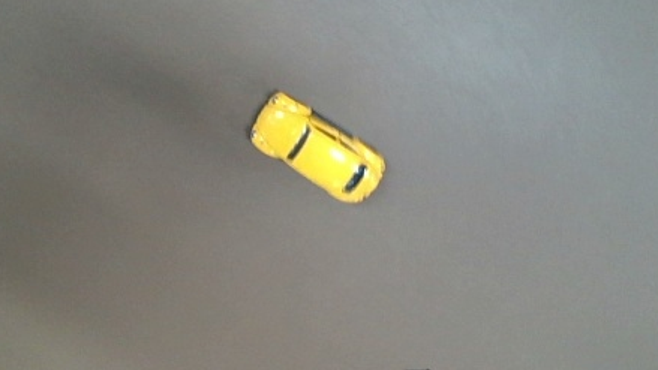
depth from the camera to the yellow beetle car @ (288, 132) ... 0.43 m
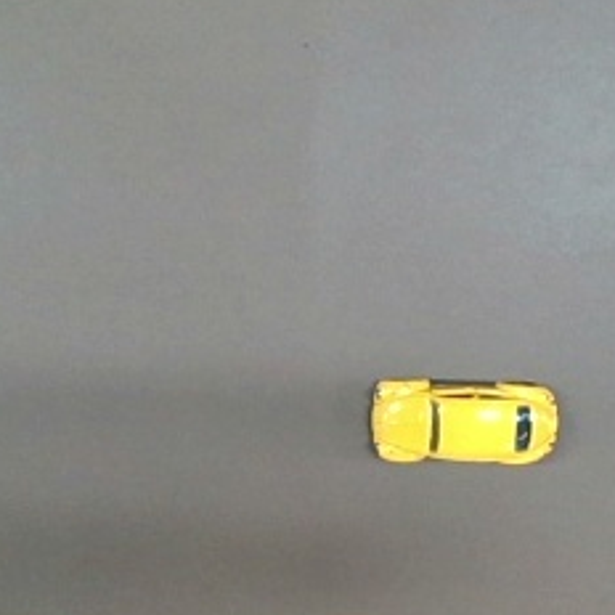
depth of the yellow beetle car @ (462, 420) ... 0.57 m
